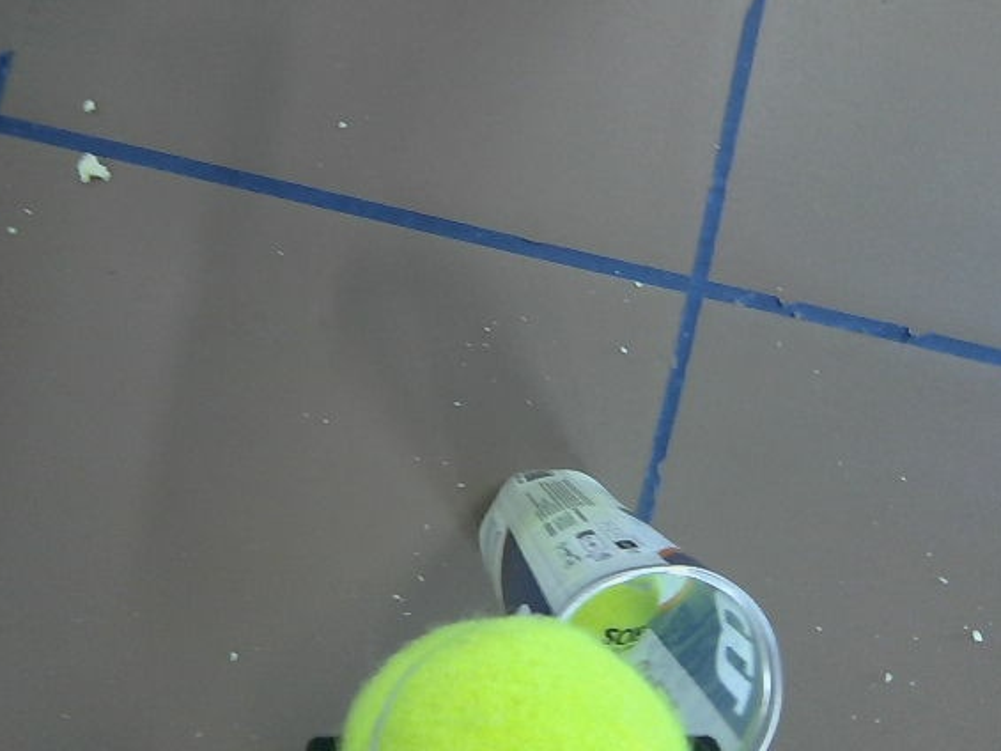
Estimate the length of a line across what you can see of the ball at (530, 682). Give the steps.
Actual span ≈ 5.3 cm
Edge pixels: (367, 682), (647, 682)
Span in the image = 647 − 367 = 280 px
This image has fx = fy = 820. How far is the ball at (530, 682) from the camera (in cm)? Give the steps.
Depth = focal length × actual span / span in the image = 820 × 5.3 / 280 = 15.5 cm
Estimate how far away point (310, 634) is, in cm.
45.2
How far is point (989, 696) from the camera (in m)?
0.47
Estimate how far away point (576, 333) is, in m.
0.46
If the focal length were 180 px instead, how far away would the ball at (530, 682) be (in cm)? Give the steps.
Depth = focal length × actual span / span in the image = 180 × 5.3 / 280 = 3.4 cm
